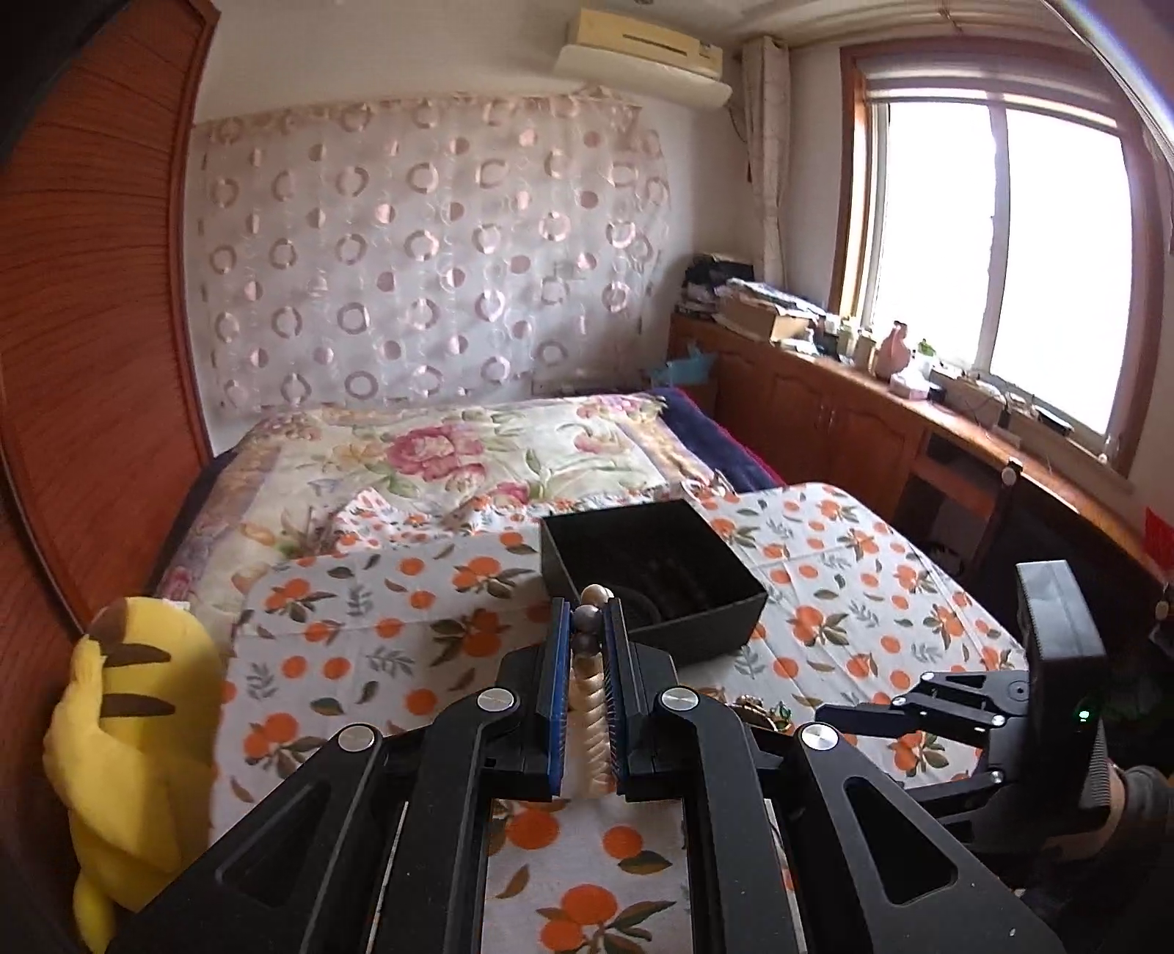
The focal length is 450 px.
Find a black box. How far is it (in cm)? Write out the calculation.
Pixel: (690, 601)
Edge pixels: (557, 515), (755, 624)
Span in the image = √((755 − 557)² + (624 − 515)²) = 226 px
Actual span ≈ 16.9 cm
Distance from the camera = focal length × actual span / span in the image = 450 × 16.9 / 226 = 33.7 cm
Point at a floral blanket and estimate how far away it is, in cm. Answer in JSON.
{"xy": [434, 461], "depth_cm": 110.7}
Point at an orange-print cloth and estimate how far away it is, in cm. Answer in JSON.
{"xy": [381, 637], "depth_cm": 29.8}
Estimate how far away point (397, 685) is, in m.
0.266
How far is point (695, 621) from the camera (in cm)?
26.8
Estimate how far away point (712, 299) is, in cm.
205.1
